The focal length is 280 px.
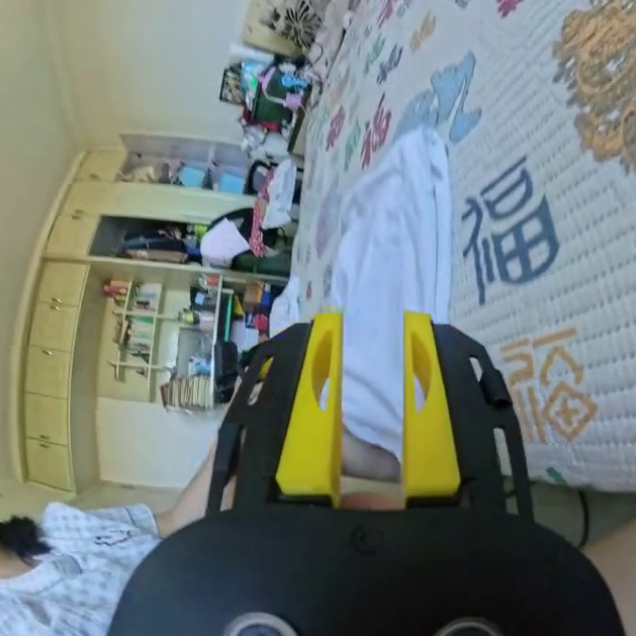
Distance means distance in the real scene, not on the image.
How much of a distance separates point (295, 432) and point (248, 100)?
241.7 centimetres

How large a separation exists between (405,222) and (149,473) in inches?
134.56

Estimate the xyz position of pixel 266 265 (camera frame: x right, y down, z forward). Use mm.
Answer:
(-500, -497, 2696)

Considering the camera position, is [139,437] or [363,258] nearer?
[363,258]

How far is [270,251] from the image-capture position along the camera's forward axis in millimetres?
1826

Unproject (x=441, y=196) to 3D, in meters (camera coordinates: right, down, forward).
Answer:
(0.100, -0.103, 0.210)

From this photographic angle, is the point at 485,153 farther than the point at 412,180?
No

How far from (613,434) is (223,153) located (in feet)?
10.76

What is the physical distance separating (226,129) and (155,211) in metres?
1.02

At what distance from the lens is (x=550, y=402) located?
0.371ft

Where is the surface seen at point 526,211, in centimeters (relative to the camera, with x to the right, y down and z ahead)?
(12.4, -6.7, 13.5)

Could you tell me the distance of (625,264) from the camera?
75 mm

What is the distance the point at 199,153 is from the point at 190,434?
9.364 ft

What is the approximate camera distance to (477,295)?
175mm

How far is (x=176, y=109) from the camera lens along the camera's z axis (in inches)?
82.51

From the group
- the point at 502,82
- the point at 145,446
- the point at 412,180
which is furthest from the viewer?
the point at 145,446

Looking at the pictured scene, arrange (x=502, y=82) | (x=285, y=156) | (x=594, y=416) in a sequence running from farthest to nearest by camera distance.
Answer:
1. (x=285, y=156)
2. (x=502, y=82)
3. (x=594, y=416)

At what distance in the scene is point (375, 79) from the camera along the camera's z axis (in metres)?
0.40

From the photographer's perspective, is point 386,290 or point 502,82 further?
point 386,290

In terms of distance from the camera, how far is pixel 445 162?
212mm

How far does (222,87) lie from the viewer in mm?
1865

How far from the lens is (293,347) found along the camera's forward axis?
3.93 inches

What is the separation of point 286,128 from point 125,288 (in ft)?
7.27
